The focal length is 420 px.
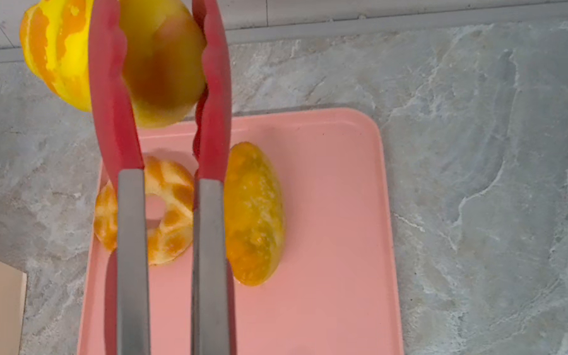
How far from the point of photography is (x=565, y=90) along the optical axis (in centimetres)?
45.2

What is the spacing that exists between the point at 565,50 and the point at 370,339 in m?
0.299

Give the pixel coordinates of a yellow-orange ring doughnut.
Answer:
(165, 220)

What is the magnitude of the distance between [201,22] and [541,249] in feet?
1.158

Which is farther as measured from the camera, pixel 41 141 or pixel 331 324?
pixel 41 141

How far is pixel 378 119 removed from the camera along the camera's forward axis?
1.455 feet

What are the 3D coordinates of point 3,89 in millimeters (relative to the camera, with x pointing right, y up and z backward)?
(-342, 103, -469)

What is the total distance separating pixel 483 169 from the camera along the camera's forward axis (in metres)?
0.420

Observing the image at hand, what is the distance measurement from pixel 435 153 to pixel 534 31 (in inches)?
5.63

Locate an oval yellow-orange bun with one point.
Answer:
(255, 220)

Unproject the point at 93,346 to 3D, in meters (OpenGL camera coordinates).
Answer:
(-0.172, -0.143, -0.343)

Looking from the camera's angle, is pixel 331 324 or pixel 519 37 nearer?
pixel 331 324

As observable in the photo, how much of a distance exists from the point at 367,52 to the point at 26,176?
375mm

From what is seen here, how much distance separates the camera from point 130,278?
0.261 ft

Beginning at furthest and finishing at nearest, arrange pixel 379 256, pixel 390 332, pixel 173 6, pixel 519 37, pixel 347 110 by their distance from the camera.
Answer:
pixel 519 37, pixel 347 110, pixel 379 256, pixel 390 332, pixel 173 6

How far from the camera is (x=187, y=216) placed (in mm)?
370

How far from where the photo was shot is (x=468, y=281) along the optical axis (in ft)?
1.242

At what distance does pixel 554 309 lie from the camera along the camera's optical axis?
0.372m

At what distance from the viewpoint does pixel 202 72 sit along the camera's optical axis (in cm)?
12.5
